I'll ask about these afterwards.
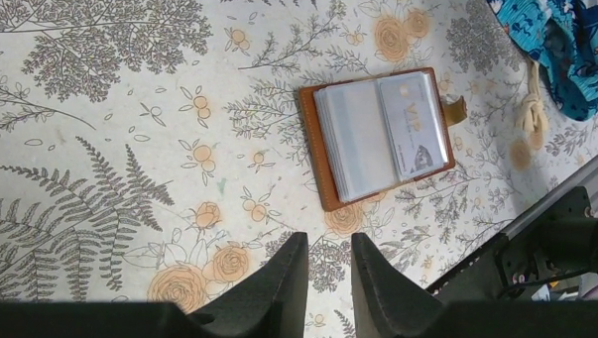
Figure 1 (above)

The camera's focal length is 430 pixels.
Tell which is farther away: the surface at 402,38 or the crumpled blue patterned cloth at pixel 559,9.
The crumpled blue patterned cloth at pixel 559,9.
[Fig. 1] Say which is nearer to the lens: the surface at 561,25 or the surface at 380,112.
The surface at 380,112.
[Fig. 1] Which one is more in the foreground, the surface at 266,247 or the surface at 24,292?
The surface at 24,292.
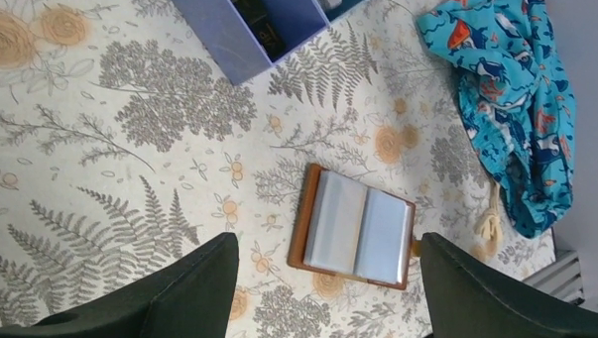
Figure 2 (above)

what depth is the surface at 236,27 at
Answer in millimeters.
334 mm.
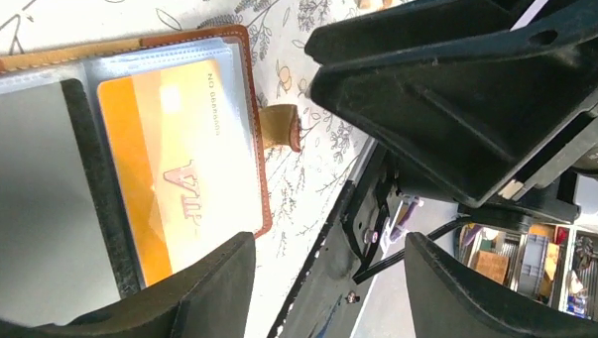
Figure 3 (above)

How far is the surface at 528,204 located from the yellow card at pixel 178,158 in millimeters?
248 mm.
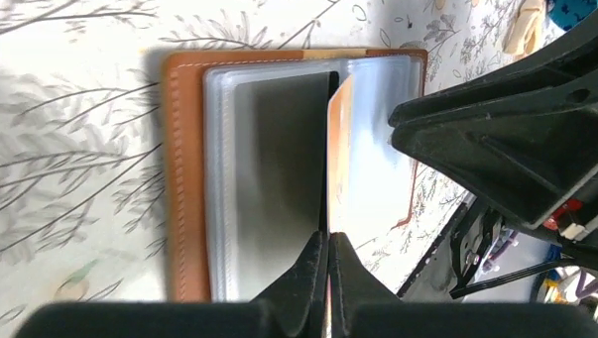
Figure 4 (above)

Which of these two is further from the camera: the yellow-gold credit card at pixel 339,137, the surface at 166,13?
The yellow-gold credit card at pixel 339,137.
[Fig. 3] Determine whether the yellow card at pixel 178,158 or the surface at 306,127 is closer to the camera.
The yellow card at pixel 178,158.
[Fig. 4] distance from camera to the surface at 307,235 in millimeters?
183 mm.
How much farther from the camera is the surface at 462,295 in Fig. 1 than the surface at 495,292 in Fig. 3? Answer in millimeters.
338 mm.
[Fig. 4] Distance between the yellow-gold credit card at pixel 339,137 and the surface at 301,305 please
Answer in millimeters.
108 mm.
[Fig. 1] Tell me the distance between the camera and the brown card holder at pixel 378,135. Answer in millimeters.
373 mm.
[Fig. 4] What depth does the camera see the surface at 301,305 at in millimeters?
81 mm.
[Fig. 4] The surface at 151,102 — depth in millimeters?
130 mm.
